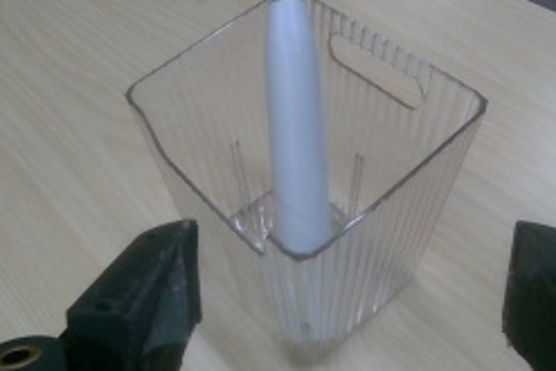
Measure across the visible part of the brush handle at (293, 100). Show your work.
Real size ≈ 2.2 cm
Opposite edges: (268, 102), (320, 98)
Size in pixels = √((320 - 268)² + (102 - 98)²) = 52 px
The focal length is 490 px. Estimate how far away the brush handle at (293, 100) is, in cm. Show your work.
Depth = focal length · real size / size in pixels = 490 · 2.2 / 52 = 20.7 cm
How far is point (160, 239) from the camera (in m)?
0.088
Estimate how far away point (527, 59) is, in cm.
37.4
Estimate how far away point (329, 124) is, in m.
0.249
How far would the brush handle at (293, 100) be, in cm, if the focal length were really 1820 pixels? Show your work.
Depth = focal length · real size / size in pixels = 1820 · 2.2 / 52 = 77.0 cm
